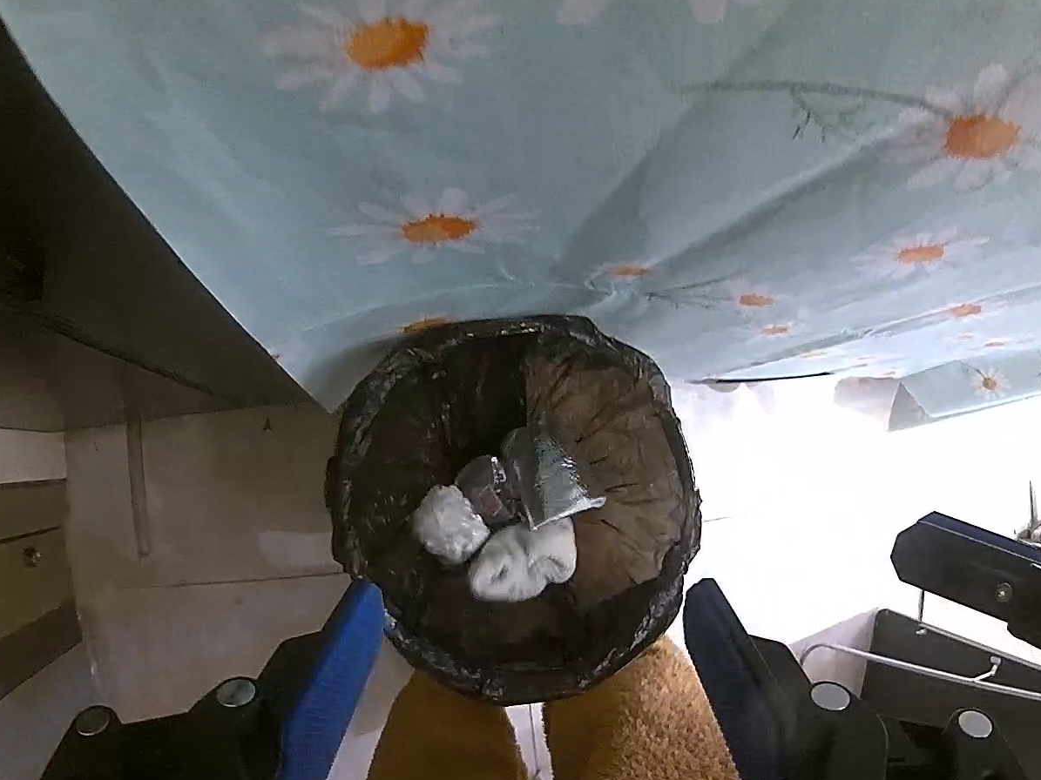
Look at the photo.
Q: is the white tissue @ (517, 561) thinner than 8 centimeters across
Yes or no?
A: Yes.
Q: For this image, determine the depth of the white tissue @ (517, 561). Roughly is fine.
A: The camera is 0.40 meters from the white tissue @ (517, 561).
